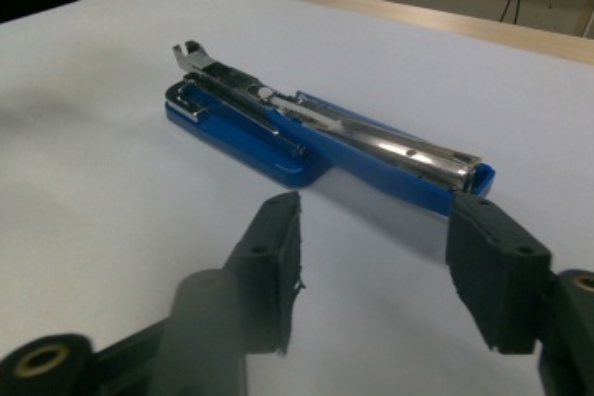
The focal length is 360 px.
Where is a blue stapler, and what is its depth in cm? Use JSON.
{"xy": [292, 136], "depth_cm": 18.3}
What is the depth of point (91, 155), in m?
0.219
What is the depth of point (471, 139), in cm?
20.9
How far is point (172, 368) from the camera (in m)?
0.052
